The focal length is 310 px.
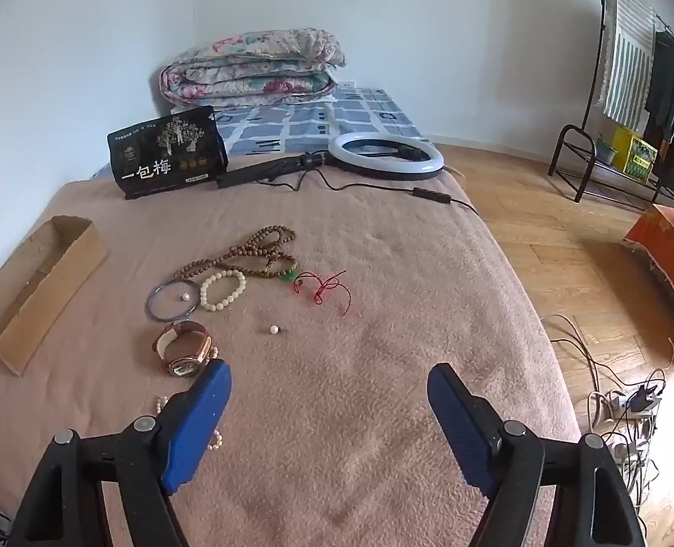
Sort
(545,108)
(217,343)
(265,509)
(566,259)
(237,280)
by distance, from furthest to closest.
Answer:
1. (545,108)
2. (566,259)
3. (237,280)
4. (217,343)
5. (265,509)

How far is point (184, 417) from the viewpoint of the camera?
0.240 ft

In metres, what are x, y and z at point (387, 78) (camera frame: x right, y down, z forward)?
(0.282, -1.055, 1.408)

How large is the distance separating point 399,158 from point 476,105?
1.319 metres

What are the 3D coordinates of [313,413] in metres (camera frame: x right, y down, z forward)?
(-0.019, 0.122, 0.247)

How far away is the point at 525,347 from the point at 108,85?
126.5 centimetres

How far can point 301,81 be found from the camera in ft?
3.389

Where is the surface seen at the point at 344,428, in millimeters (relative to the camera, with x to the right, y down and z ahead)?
(7, 131, 237)

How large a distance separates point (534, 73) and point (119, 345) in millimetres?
2184

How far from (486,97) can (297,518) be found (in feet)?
6.496

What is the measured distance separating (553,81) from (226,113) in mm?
1891

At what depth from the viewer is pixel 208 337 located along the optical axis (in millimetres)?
283

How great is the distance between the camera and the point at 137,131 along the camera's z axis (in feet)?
1.491

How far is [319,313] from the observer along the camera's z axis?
0.326m

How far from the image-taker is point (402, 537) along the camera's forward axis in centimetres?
16.8

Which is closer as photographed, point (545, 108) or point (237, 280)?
point (237, 280)

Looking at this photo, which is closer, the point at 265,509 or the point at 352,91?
the point at 265,509

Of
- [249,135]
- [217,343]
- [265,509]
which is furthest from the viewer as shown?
[249,135]

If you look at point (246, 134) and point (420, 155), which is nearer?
point (420, 155)

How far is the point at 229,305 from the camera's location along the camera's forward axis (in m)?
0.330

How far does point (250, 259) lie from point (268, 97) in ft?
3.202

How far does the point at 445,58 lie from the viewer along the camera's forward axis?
4.285ft

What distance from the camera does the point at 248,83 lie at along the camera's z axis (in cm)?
101.1
